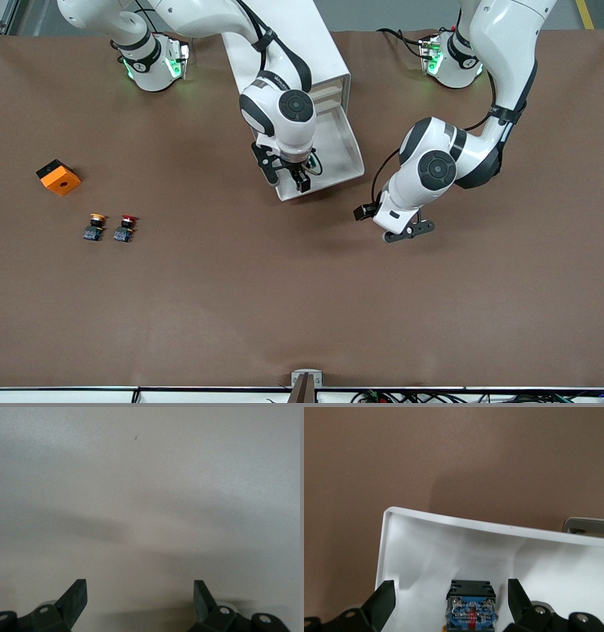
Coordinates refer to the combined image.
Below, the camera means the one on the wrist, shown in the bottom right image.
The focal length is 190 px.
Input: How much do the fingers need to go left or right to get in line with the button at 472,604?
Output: Right by 1.6 centimetres.
